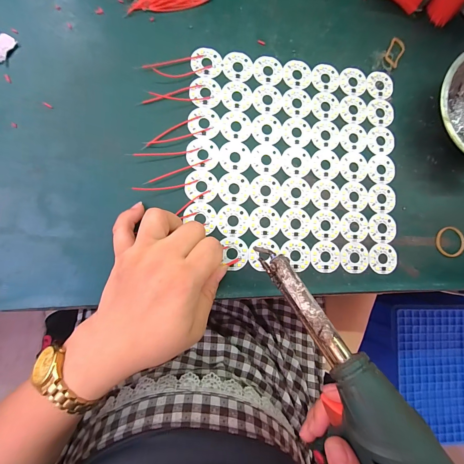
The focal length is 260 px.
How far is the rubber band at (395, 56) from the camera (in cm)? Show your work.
Edges: (400, 39), (387, 66)
True size ≈ 3.3 cm
Size in pixels = √((400 - 387)² + (66 - 39)²) = 30 px
Distance from the camera = focal length × true size / size in pixels = 260 × 3.3 / 30 = 28.6 cm
